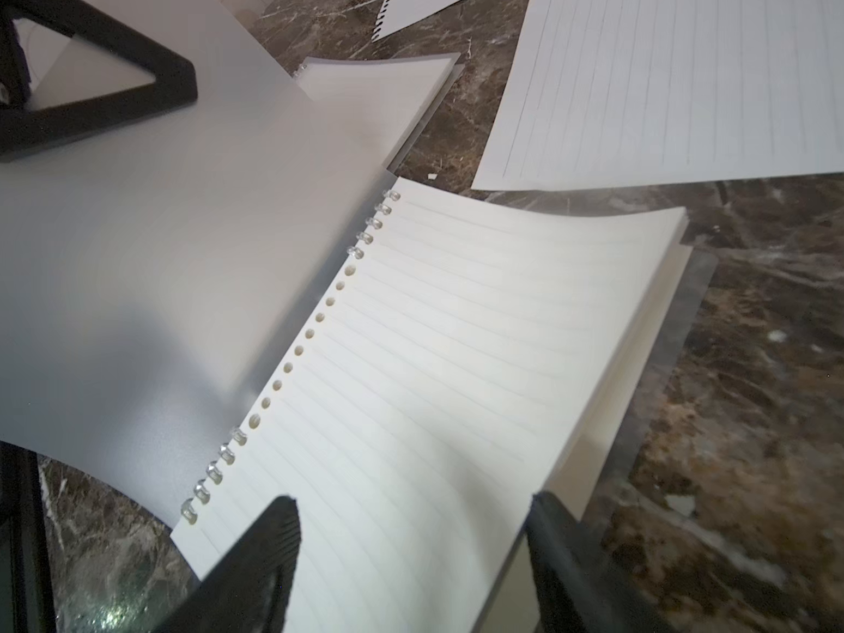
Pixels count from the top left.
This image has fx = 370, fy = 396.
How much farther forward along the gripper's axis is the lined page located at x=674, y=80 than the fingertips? 13.8 centimetres
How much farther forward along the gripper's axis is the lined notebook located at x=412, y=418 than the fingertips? 5.0 centimetres
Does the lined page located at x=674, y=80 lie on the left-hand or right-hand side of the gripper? right
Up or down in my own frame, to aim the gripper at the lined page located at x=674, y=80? up
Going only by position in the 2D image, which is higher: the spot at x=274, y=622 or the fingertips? the fingertips
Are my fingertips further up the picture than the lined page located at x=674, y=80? no
